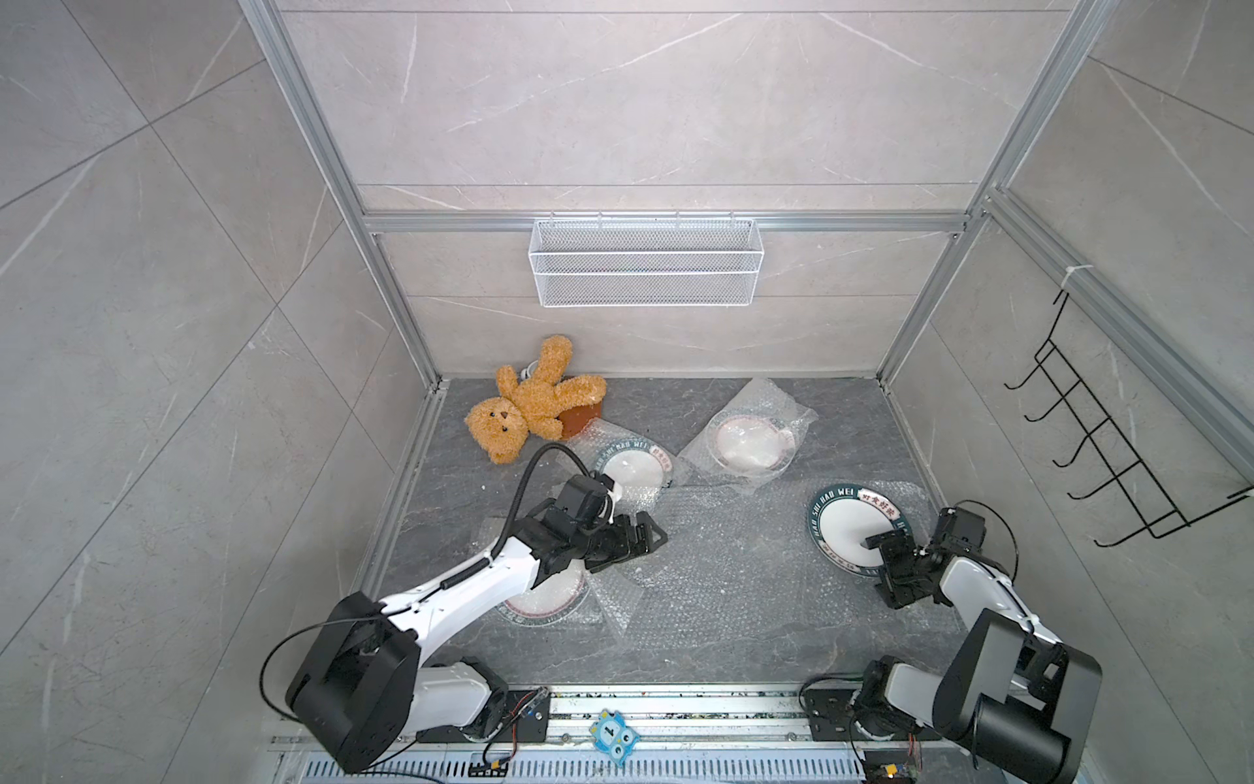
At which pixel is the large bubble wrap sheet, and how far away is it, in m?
(743, 566), 0.906 m
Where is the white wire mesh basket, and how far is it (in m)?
(588, 268), 0.957 m
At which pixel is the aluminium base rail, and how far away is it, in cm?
(730, 734), 74.1 cm
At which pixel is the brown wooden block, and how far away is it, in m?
(573, 419), 1.101 m
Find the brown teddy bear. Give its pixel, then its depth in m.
(501, 427), 1.023 m
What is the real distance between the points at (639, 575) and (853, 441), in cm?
59.3
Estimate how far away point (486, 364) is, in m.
1.235
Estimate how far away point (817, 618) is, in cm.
85.2
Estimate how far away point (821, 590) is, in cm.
88.1
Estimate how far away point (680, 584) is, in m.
0.882
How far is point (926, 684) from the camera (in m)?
0.560
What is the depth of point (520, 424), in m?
1.036
